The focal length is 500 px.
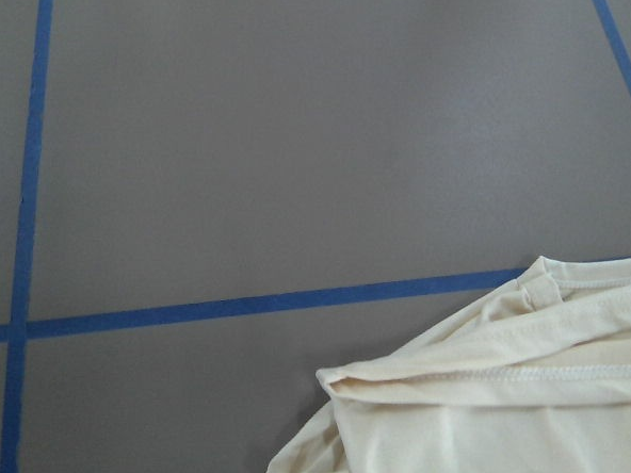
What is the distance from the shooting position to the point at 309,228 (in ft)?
0.973

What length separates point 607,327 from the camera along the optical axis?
10.80 inches

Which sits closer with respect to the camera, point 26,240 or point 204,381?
point 204,381

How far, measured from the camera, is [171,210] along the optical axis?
30.0 cm

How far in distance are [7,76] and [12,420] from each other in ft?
0.725

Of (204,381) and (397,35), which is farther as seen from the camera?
(397,35)

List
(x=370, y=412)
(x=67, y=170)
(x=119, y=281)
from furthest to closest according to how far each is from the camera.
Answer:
(x=67, y=170), (x=119, y=281), (x=370, y=412)

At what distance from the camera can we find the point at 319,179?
0.308 metres

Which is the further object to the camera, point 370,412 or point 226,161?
point 226,161

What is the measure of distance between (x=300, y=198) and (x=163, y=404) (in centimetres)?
13.8

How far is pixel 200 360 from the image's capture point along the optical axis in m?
0.270

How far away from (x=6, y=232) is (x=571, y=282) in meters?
0.330

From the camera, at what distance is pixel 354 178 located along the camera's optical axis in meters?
0.308

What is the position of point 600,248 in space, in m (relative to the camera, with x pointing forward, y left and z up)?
(0.294, -0.171, -0.007)

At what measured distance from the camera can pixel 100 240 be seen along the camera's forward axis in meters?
0.293

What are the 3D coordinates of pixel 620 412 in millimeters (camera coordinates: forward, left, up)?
(259, -162, -93)

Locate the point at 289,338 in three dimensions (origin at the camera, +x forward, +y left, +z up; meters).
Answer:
(0.275, 0.014, -0.056)

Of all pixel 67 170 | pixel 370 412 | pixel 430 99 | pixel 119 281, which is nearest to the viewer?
pixel 370 412

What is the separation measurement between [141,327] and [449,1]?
304mm

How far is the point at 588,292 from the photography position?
282mm

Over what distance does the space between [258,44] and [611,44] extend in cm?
24.7

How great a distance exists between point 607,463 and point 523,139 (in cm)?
19.3

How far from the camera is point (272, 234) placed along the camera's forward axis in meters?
0.295
